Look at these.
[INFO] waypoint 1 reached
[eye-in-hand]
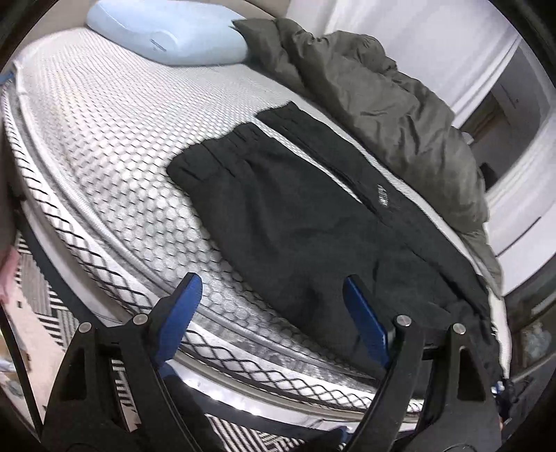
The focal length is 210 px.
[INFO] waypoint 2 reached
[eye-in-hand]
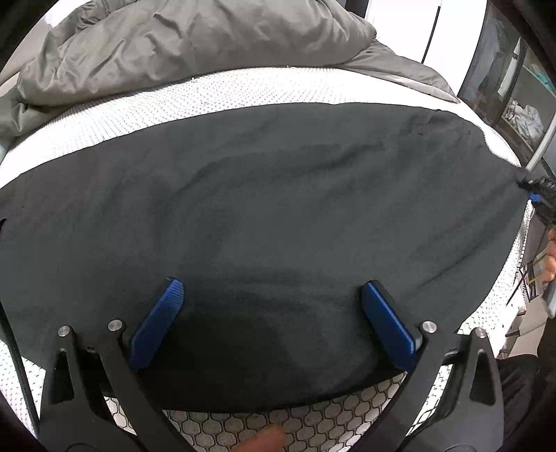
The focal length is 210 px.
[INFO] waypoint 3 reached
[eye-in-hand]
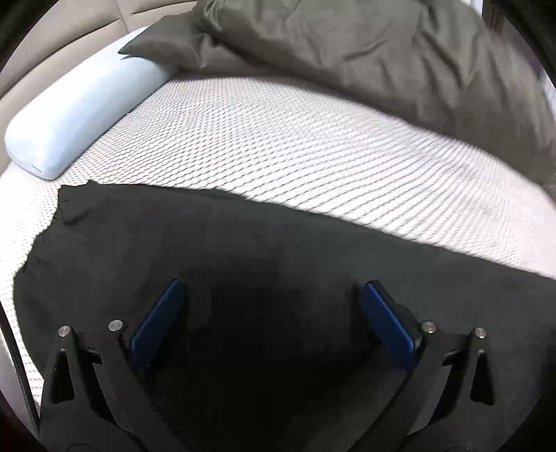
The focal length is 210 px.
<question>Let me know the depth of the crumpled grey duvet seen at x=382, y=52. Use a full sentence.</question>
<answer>The camera sees the crumpled grey duvet seen at x=382, y=52 at a depth of 27.4 cm.</answer>
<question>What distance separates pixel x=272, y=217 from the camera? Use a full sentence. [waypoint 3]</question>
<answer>Along the camera's viewing axis, pixel x=272, y=217 is 16.7 cm out.</answer>
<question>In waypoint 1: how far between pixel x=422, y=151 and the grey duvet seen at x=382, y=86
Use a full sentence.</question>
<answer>The estimated distance from the grey duvet seen at x=382, y=86 to pixel x=422, y=151 is 26.2 cm.</answer>
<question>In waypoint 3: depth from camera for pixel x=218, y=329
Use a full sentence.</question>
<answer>From the look of it, pixel x=218, y=329 is 11.6 cm from the camera.</answer>
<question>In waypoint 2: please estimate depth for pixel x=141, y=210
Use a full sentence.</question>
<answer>Pixel x=141, y=210 has a depth from the camera of 13.4 cm.</answer>
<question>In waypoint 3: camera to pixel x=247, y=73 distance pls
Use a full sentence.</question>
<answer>The camera sees pixel x=247, y=73 at a depth of 41.2 cm.</answer>
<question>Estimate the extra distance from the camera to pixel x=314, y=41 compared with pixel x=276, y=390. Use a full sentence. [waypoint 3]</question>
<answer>The extra depth of pixel x=314, y=41 over pixel x=276, y=390 is 21.6 cm.</answer>
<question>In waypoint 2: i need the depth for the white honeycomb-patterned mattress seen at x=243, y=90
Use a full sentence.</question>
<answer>The distance from the camera to the white honeycomb-patterned mattress seen at x=243, y=90 is 30.6 cm.</answer>
